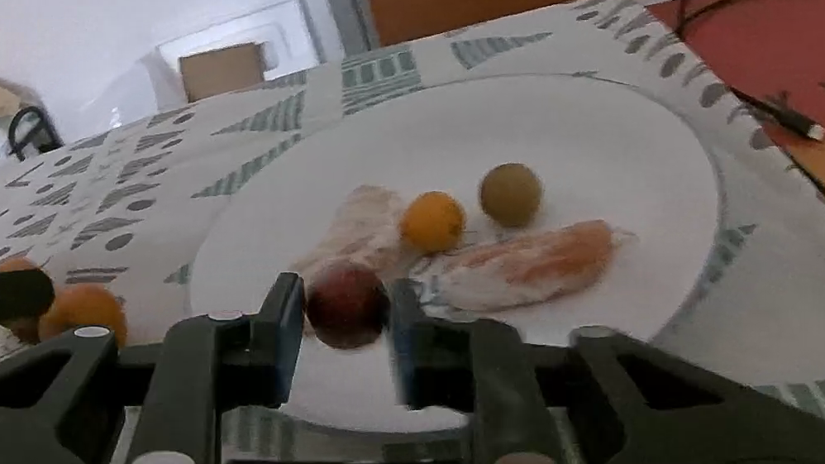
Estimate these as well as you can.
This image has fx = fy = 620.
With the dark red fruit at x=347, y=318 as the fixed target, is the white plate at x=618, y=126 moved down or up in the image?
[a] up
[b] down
b
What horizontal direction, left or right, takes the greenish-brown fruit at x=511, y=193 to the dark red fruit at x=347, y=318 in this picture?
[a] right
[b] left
b
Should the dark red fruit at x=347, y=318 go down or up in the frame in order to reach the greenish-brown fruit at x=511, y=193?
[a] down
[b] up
b
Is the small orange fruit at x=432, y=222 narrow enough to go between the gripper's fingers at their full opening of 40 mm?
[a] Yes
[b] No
a
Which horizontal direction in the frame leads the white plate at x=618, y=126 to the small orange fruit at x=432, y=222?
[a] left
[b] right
a
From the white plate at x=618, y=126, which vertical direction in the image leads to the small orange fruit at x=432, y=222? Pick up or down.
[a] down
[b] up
a
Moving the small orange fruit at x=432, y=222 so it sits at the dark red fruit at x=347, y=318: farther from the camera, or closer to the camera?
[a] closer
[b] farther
a
